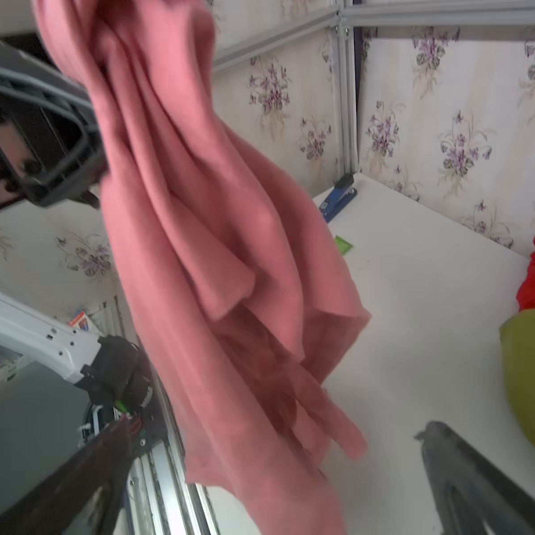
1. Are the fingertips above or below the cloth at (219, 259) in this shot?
below
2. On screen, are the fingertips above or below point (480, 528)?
above
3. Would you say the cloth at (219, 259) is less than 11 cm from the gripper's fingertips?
yes
